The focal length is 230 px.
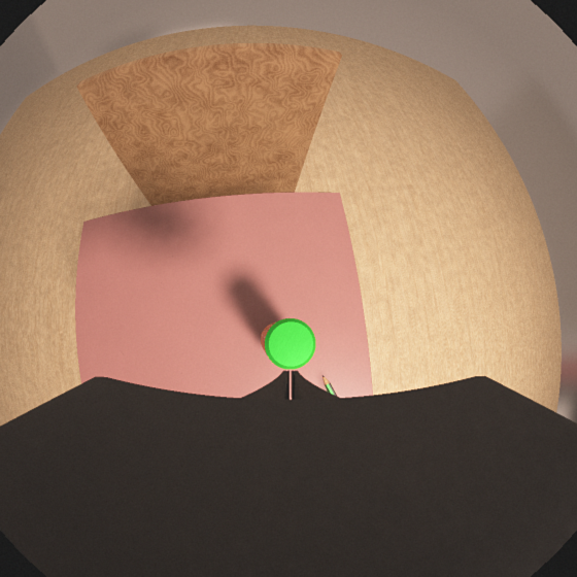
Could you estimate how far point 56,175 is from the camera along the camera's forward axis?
1152mm

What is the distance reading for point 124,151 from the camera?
45.0cm

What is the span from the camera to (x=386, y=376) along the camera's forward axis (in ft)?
4.200

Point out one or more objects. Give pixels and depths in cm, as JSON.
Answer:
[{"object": "can", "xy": [289, 343], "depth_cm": 22.8}]

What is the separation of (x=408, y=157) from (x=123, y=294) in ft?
7.349

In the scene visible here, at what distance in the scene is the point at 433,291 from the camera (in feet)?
4.733

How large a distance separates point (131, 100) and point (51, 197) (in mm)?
1866

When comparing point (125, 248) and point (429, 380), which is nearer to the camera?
point (125, 248)

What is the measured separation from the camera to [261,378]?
34.4cm

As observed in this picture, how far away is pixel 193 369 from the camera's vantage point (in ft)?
1.082

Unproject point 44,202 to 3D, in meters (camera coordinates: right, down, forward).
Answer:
(-2.057, -0.726, 1.101)

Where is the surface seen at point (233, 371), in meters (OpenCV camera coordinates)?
(-0.085, 0.128, 0.339)

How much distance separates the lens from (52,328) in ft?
3.242

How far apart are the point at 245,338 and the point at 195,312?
0.090 metres

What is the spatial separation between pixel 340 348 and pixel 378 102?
266.0 cm

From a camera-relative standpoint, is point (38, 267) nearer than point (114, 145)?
No

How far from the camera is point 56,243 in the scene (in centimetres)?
108.4
